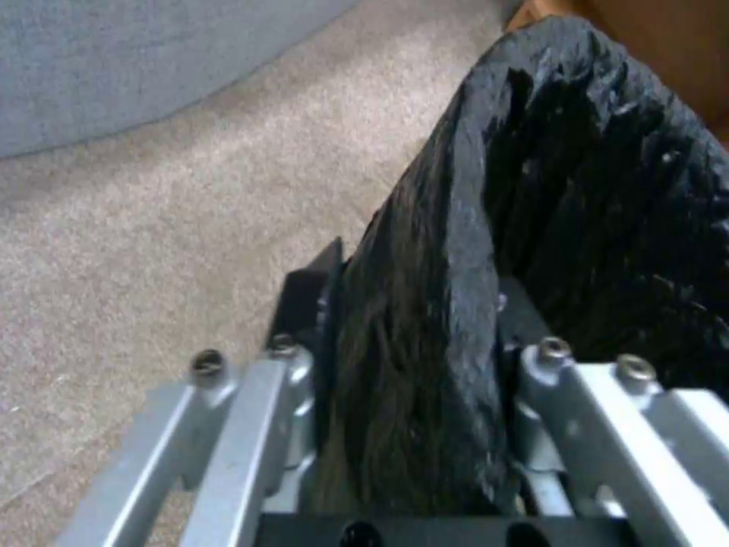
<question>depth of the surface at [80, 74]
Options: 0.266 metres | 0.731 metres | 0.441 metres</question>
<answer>0.266 metres</answer>
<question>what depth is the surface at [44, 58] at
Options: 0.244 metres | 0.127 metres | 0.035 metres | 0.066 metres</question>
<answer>0.244 metres</answer>
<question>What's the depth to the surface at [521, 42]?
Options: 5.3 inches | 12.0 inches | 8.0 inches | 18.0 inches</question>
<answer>5.3 inches</answer>
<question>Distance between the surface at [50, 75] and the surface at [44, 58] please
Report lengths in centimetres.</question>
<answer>1.2 centimetres</answer>
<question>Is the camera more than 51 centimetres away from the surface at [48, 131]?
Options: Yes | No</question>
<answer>No</answer>
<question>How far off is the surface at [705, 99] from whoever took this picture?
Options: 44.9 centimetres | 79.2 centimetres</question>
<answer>79.2 centimetres</answer>
